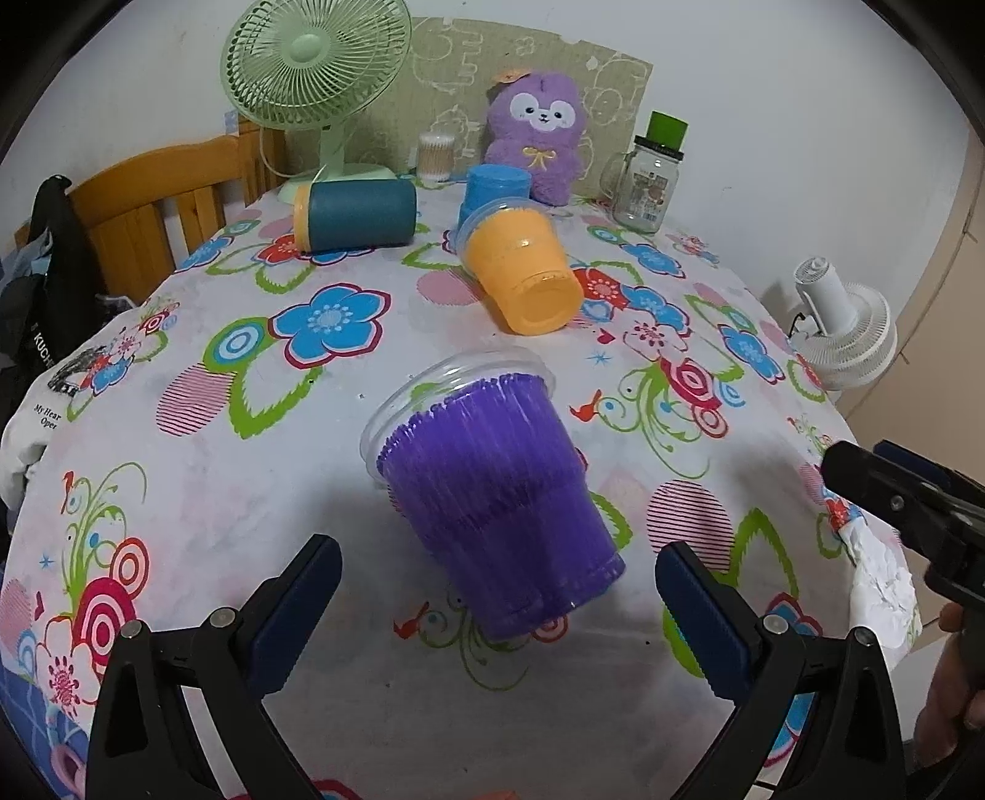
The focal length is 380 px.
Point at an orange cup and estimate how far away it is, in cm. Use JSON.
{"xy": [508, 242], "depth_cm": 22.0}
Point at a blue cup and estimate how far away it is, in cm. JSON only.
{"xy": [487, 181], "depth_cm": 25.3}
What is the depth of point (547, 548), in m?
0.100
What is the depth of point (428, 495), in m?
0.108
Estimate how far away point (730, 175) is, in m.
0.482
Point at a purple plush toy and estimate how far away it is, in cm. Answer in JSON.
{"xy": [538, 115], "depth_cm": 37.6}
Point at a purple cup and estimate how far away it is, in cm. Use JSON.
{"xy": [473, 451], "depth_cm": 10.5}
